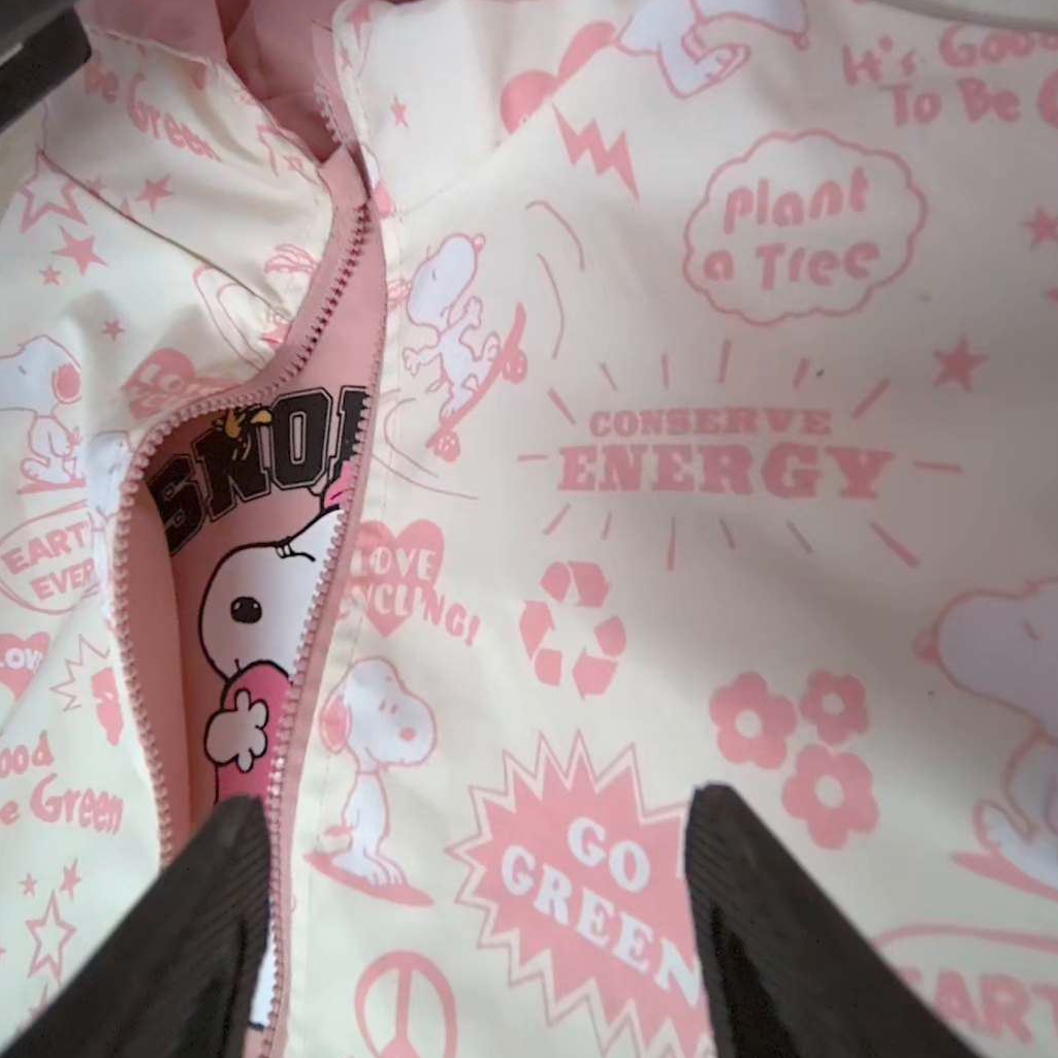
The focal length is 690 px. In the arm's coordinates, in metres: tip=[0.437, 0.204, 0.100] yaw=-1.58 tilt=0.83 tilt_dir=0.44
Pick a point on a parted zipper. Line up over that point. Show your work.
Parted zipper: at (328, 536)
Where the gripper would land: (603, 779)
Gap right in the image ≈ -0.083 m
Gap up in the image ≈ 0.056 m
Image right, in the arm's axes = (cos(yaw), sin(yaw)) = (cos(-1.58), sin(-1.58)) = (-0.009, -1.000)
Image up, in the arm's axes = (-sin(yaw), cos(yaw)) = (1.000, -0.009)
Move = gap right · image right + gap up · image up = -0.083 · (-0.009, -1.000) + 0.056 · (1.000, -0.009) = (0.057, 0.082) m
New position = tip + move = (0.437, 0.204) + (0.057, 0.082) = (0.494, 0.286) m
Distance to move = √(0.057² + 0.082²) = 0.100 m
Lined up before the move (within 0.02 m)? 0.100 ≥ 0.02, so no
